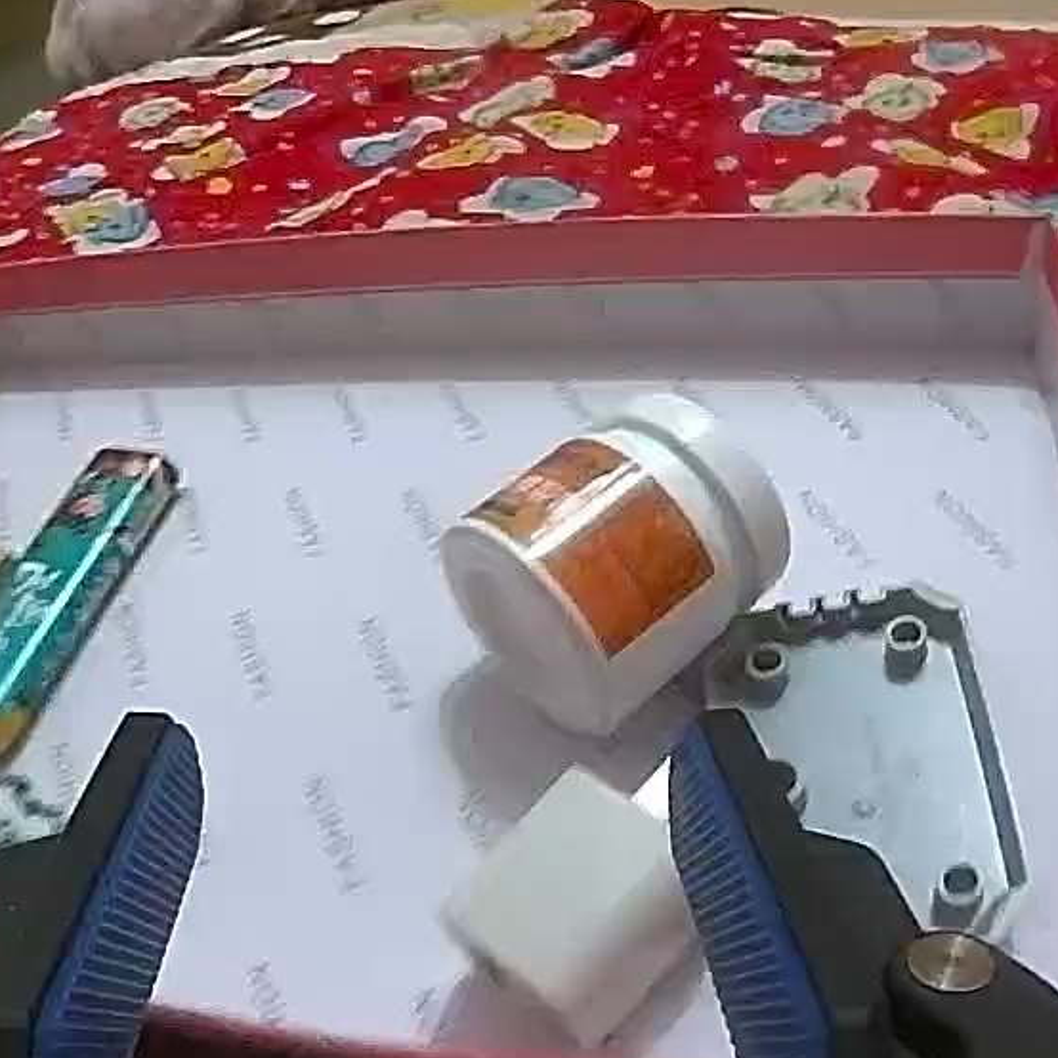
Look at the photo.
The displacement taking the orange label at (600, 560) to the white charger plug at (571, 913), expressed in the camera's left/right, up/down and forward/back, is 6 millimeters left, 43 millimeters down and 27 millimeters back.
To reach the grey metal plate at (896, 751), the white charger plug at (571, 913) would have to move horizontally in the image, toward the right.
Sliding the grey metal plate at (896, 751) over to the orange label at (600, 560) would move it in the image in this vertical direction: up.
